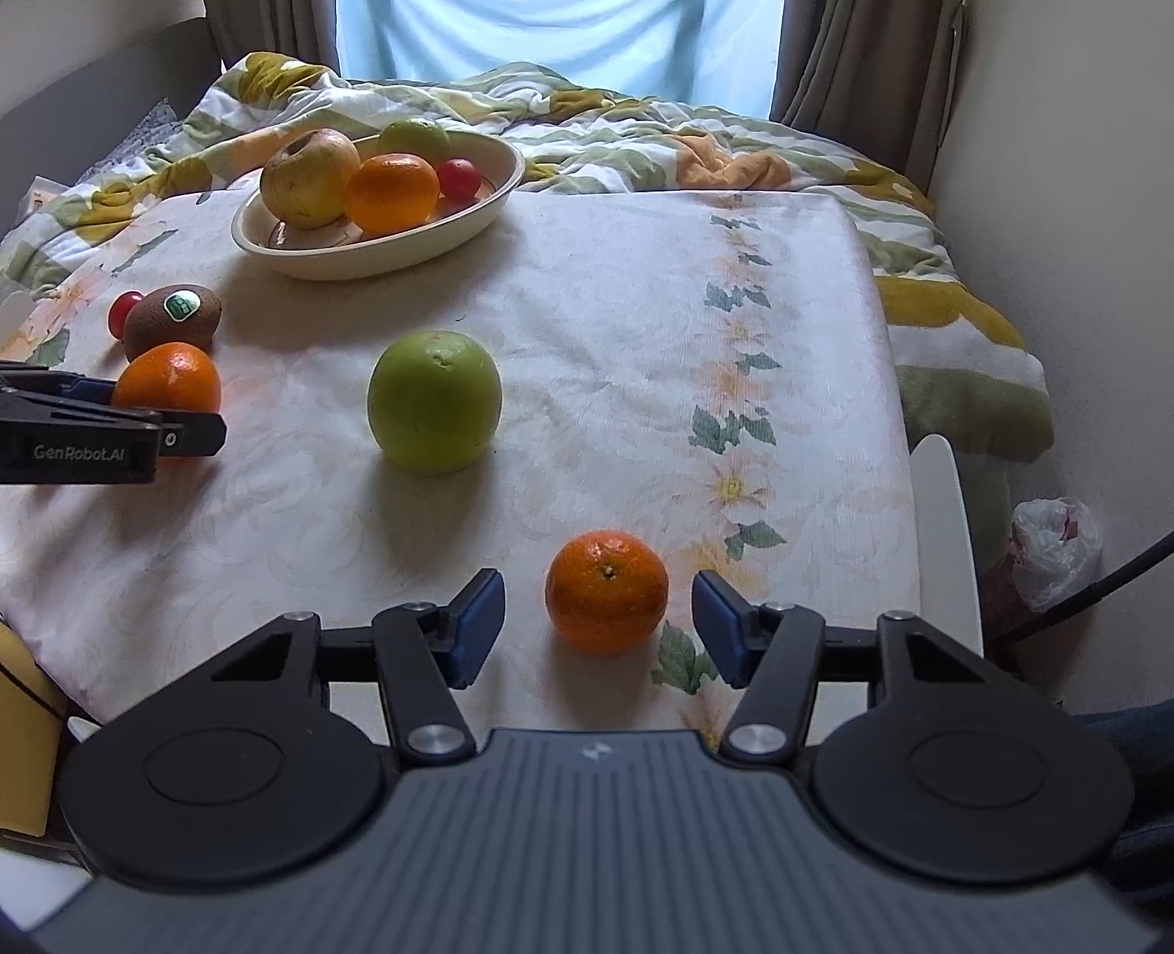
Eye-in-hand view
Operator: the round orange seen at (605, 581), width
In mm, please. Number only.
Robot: 35
